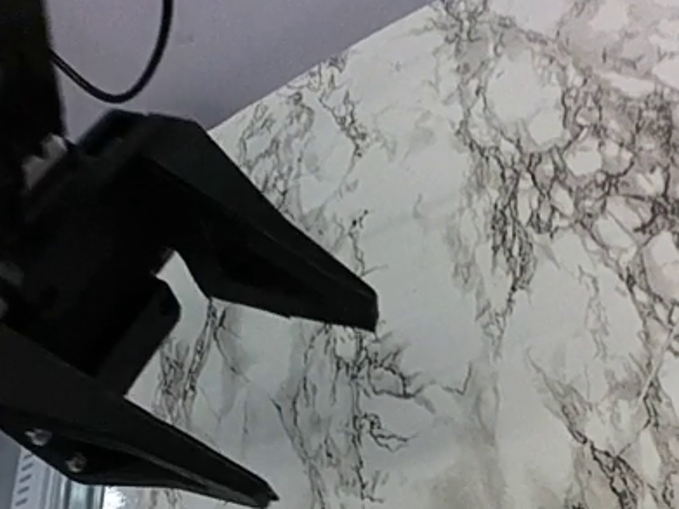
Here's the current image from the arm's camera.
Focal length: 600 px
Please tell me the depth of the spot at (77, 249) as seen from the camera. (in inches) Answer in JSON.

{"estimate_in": 6.1}

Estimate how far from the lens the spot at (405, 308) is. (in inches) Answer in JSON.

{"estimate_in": 13.0}

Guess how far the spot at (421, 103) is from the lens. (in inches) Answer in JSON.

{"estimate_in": 17.6}

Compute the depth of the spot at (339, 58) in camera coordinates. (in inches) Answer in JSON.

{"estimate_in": 22.4}

